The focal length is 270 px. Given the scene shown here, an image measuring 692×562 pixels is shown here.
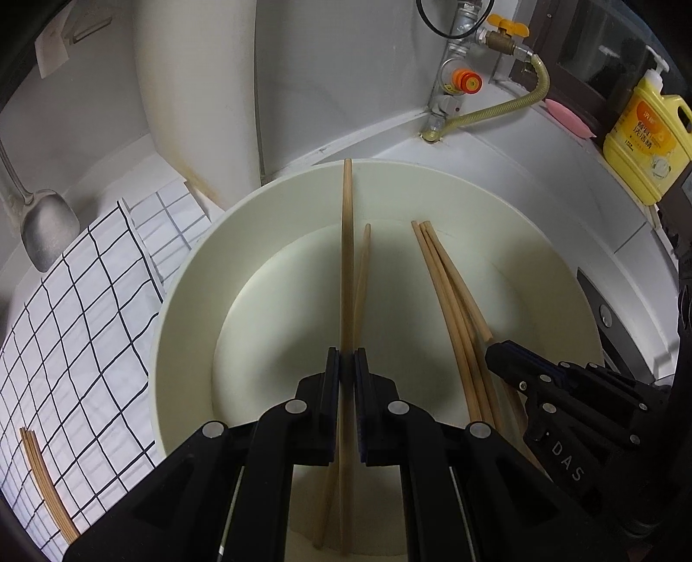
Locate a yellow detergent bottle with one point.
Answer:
(648, 134)

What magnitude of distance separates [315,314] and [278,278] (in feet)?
0.126

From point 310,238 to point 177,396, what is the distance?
146mm

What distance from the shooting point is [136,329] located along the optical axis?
0.170 metres

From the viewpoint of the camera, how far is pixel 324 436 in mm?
69

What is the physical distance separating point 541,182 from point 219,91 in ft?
1.382

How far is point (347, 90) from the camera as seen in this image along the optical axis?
20.6 centimetres

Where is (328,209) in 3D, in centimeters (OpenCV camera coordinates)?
(-1.3, -6.1, 19.6)

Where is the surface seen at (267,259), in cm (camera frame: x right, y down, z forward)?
(-5.7, -2.2, 18.8)

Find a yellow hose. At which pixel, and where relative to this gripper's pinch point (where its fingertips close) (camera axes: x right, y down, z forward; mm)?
[488, 112], offset (191, -270, 126)

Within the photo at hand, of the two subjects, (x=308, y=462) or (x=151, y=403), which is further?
(x=151, y=403)

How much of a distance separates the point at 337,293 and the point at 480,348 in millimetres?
113

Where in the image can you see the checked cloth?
(86,311)

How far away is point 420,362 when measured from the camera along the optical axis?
0.170 metres

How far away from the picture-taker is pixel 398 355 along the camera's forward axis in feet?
0.561

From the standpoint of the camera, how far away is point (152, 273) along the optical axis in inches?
7.75

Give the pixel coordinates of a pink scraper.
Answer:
[566,116]

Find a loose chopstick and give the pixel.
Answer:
(363,268)

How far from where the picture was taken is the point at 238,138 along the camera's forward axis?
151 millimetres

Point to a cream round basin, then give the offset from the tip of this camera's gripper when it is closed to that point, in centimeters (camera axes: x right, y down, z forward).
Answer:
(186,302), offset (-8.5, -2.7, -0.8)

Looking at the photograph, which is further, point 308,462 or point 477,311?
point 477,311

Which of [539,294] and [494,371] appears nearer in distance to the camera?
[494,371]

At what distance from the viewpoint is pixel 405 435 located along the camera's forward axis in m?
0.066
